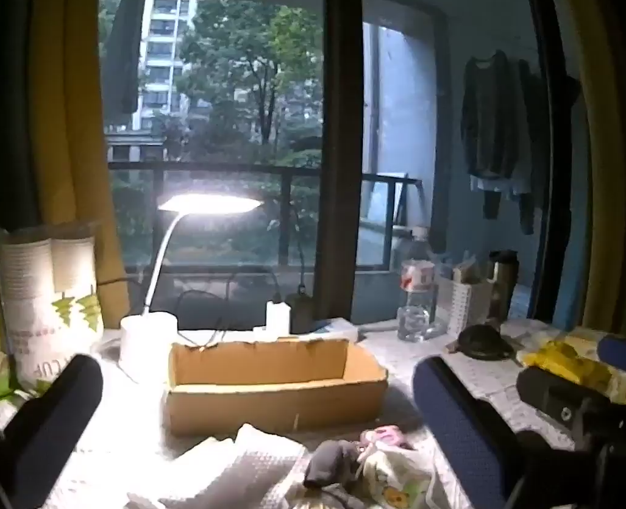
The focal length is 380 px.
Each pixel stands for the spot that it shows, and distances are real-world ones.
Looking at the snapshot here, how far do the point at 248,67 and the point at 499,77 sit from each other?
4.760 ft

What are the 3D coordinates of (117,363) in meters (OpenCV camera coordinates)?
(-0.300, 0.172, 0.507)

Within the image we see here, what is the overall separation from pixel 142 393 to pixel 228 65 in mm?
657

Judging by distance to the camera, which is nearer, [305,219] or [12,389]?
[12,389]

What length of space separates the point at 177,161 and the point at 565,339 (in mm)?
832

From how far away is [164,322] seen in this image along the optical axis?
536 millimetres

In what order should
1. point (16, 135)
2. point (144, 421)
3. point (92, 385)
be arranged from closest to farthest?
point (92, 385)
point (144, 421)
point (16, 135)

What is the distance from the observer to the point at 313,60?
775 millimetres

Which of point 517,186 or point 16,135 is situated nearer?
point 16,135

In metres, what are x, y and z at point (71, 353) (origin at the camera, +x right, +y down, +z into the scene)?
(-0.311, 0.132, 0.402)

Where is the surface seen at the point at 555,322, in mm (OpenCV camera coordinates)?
(940, 251, 1193)

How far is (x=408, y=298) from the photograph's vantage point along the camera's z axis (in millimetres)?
707

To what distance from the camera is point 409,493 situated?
0.903 feet

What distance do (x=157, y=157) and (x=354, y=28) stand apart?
52.3cm

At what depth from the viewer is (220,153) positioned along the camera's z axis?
0.742 meters

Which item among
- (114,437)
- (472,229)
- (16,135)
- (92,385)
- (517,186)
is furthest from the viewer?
(472,229)

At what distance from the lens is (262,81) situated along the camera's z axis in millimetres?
745

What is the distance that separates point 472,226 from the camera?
230.0cm

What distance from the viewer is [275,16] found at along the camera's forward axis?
72.6cm

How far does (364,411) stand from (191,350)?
0.243 m

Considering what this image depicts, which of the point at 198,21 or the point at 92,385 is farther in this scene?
the point at 198,21

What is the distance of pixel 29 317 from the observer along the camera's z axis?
34.8cm

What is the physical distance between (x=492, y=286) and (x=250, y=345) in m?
0.547
